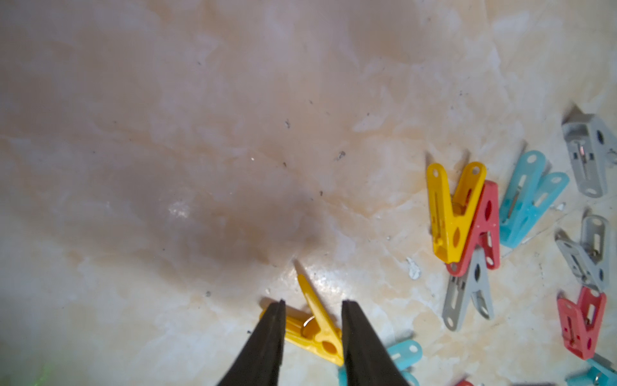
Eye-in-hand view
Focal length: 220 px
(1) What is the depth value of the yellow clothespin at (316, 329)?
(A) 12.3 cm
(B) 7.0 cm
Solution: A
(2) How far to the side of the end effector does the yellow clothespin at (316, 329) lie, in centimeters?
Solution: right: 0.3 cm
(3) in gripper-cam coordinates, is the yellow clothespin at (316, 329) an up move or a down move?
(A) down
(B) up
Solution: A
